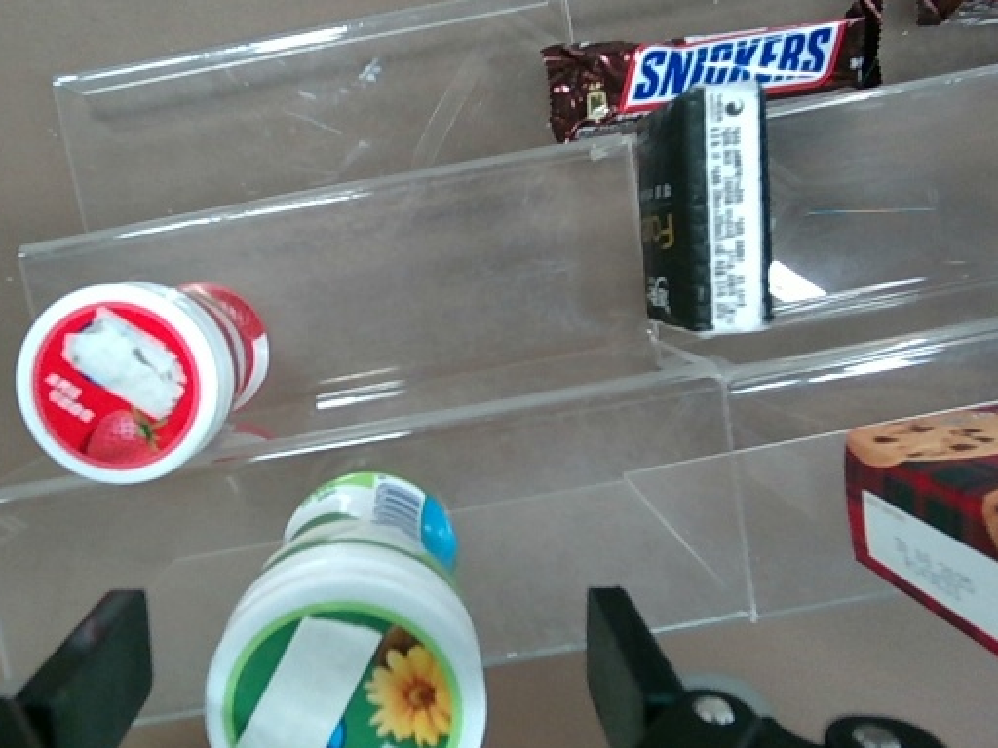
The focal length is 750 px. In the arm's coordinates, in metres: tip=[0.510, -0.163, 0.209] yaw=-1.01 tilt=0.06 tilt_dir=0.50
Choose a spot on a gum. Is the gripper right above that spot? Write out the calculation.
Gum: at (349, 690)
Spot straight below the gripper: (371, 597)
Gap right in the picture ≈ -0.003 m
Gap up in the picture ≈ -0.012 m
Picture right, in the arm's axes = (cos(yaw), sin(yaw)) = (cos(-1.01), sin(-1.01)) = (0.532, -0.847)
Picture up, in the arm's axes = (-sin(yaw), cos(yaw)) = (0.847, 0.532)
Move = gap right × picture right + gap up × picture up = -0.003 × (0.532, -0.847) + (-0.012) × (0.847, 0.532) = (-0.012, -0.004) m
Goal = tip + move = (0.510, -0.163) + (-0.012, -0.004) = (0.498, -0.167) m
Distance to move = √((-0.012)² + (-0.004)²) = 0.013 m
Lined up (within 0.02 m)? 0.013 < 0.02, so yes
